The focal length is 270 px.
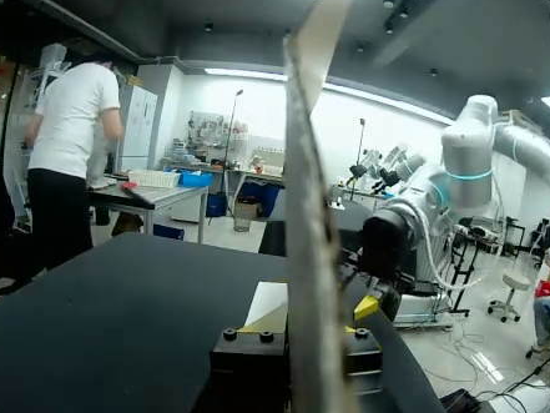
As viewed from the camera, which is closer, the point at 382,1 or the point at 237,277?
the point at 237,277

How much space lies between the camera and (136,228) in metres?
1.87

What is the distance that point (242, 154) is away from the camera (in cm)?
462.1

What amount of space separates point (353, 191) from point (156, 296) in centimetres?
334.6

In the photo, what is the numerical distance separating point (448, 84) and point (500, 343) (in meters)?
4.50

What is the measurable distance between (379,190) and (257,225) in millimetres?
2671

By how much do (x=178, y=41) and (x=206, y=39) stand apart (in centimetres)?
52.5

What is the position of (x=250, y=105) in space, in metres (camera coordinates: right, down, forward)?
(-0.474, -1.843, 4.545)

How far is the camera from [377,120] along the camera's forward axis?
14.822ft

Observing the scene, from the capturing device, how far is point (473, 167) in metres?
0.38

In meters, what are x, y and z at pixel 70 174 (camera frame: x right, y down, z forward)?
(-0.890, -0.147, 0.877)

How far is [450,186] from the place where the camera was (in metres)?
0.44

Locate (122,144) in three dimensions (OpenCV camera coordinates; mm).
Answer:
(-2153, -884, 3188)

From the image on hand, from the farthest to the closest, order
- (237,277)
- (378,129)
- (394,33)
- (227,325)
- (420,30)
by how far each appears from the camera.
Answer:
(378,129) → (394,33) → (420,30) → (237,277) → (227,325)

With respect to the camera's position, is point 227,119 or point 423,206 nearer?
point 423,206

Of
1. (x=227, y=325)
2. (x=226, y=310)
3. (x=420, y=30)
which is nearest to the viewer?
(x=227, y=325)

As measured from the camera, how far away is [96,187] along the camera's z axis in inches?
49.58

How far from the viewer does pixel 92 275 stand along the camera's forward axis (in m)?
0.43

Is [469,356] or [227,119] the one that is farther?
[227,119]

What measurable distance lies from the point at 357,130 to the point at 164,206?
13.343ft

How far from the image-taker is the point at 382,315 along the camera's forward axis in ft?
1.50

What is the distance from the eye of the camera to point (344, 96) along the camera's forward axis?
448.1 centimetres

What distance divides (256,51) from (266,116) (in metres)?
1.21
